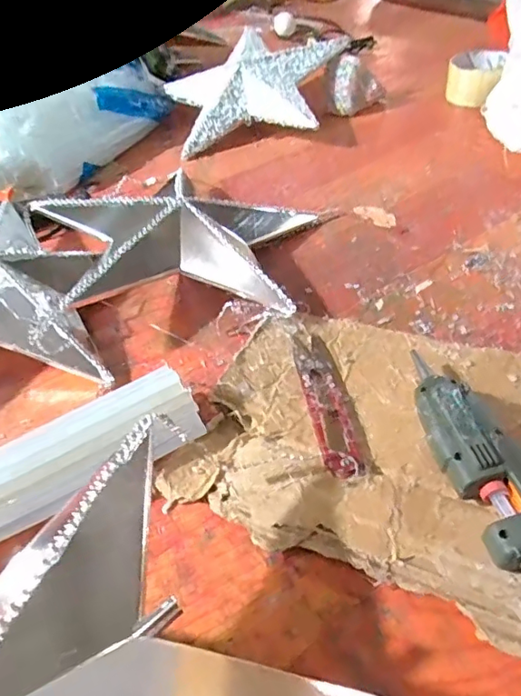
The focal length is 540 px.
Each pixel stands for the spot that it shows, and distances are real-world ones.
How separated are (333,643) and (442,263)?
315mm

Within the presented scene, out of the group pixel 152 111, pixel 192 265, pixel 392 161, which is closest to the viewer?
pixel 192 265

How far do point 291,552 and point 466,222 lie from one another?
353 millimetres

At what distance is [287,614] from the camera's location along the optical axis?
10.27 inches

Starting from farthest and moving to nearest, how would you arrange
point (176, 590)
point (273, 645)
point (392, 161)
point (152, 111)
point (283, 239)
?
1. point (152, 111)
2. point (392, 161)
3. point (283, 239)
4. point (176, 590)
5. point (273, 645)

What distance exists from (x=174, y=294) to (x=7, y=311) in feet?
0.423

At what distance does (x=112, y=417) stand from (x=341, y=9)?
1227 mm

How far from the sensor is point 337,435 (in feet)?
1.060

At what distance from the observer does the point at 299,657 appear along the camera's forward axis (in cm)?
24.6

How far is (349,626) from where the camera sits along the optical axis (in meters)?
0.253

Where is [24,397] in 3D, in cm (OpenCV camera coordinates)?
(-17.2, 3.6, 39.2)

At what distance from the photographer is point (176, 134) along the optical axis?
2.285ft

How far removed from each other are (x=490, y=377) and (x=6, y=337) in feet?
1.111

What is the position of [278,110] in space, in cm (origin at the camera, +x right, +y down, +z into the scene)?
(2.1, -27.7, 62.4)

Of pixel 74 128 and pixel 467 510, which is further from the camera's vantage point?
pixel 74 128

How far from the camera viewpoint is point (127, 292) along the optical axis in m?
0.468

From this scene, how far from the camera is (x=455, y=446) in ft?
0.930

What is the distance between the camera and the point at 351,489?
0.298 m

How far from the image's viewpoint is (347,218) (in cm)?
51.5

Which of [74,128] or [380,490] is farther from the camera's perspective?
[74,128]

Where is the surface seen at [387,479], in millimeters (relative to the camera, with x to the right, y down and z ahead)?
(71, 74, 302)

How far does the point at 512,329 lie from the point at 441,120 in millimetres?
382

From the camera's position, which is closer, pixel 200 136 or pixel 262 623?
pixel 262 623
